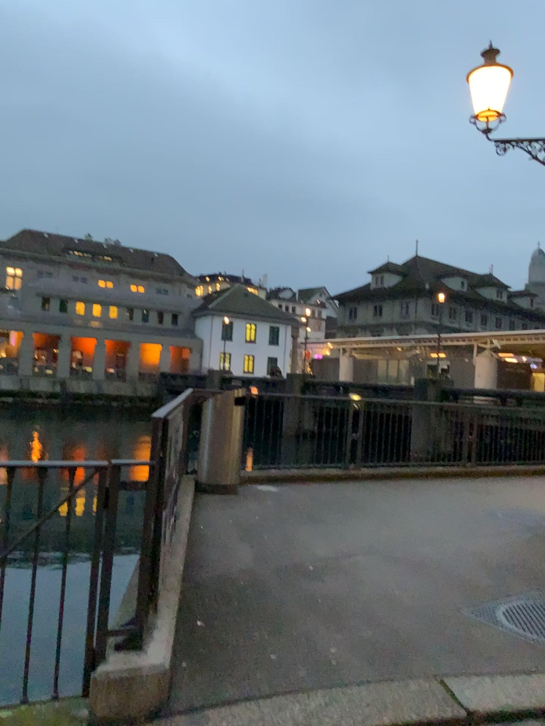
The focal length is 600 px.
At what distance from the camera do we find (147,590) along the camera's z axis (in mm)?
2766

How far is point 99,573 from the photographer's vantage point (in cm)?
251

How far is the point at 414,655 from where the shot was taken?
3.05 meters

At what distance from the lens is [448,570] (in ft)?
14.1

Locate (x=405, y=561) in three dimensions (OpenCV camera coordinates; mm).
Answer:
(990, 1520, 4430)

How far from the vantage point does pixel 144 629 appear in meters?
2.71

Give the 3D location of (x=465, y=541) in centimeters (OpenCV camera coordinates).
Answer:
(158, 152, 491)

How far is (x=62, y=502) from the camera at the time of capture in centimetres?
246

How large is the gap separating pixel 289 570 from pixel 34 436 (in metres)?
2.29

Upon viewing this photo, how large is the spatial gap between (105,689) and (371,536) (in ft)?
9.72

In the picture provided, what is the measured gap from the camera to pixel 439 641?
3.23 metres

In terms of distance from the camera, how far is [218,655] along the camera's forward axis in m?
2.92

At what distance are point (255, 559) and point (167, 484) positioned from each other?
1.79 m

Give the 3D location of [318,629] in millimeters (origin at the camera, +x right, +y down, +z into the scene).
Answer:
(252, 1489, 3264)

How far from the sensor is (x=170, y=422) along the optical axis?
106 inches
